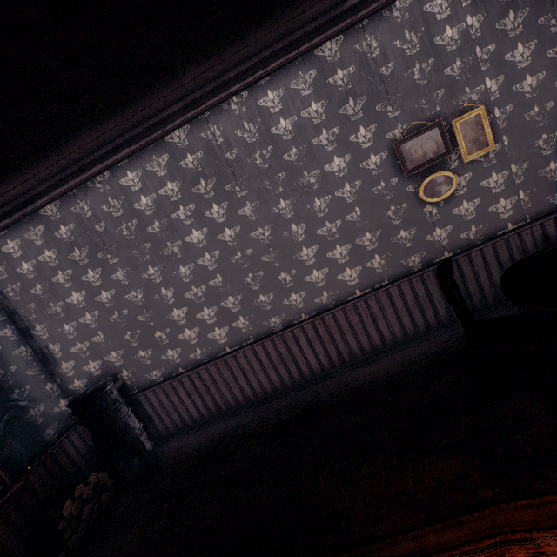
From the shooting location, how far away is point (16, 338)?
4.05 meters

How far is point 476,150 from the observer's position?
326 cm

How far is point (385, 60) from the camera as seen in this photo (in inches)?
123

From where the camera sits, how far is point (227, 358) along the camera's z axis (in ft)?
13.1

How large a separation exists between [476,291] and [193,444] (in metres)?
4.33

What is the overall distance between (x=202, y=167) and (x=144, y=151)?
2.46 ft

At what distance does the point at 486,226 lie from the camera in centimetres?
346

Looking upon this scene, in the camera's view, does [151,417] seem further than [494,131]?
Yes

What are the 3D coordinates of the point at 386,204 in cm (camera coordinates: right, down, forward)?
(135, -93, 346)

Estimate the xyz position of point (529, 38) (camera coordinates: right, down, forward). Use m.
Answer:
(2.71, -2.59, 3.01)

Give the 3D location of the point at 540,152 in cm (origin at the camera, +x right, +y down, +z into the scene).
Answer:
(306, -147, 325)

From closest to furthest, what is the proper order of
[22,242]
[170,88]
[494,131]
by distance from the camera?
[170,88], [494,131], [22,242]

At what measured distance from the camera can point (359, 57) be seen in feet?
10.3

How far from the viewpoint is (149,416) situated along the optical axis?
4.30m

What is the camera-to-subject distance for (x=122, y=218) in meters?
3.67

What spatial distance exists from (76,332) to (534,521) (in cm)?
514

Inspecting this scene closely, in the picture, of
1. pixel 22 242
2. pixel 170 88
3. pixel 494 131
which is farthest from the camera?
pixel 22 242

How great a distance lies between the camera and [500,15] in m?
2.97

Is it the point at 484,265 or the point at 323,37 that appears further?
the point at 484,265

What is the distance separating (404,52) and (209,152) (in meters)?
2.47

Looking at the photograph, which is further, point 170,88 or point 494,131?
point 494,131

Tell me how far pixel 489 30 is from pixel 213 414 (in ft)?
19.3

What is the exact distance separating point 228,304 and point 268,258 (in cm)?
85
